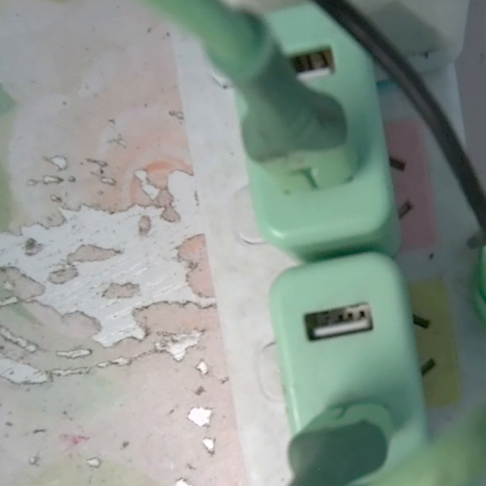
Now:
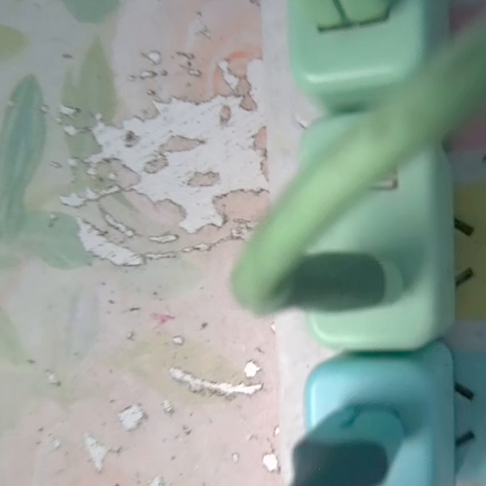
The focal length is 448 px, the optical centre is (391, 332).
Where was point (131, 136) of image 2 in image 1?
[32, 244]
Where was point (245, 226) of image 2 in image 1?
[170, 340]
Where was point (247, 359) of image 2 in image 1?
[176, 477]
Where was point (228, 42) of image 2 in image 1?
[146, 152]
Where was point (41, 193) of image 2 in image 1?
out of view
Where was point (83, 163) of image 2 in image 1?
out of view
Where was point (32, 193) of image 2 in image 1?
out of view
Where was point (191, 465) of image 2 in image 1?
out of view
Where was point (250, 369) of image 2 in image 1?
out of view
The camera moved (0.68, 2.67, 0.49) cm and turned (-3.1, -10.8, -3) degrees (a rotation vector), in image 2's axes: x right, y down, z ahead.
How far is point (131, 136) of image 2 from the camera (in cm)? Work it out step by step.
Match in image 1: (32, 244)
Lens distortion: small, but non-square pixels can throw off triangulation
Depth by eye: about 17.4 cm
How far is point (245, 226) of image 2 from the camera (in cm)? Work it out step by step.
Match in image 1: (170, 340)
Lens distortion: small, but non-square pixels can throw off triangulation
Depth by eye: about 16.7 cm
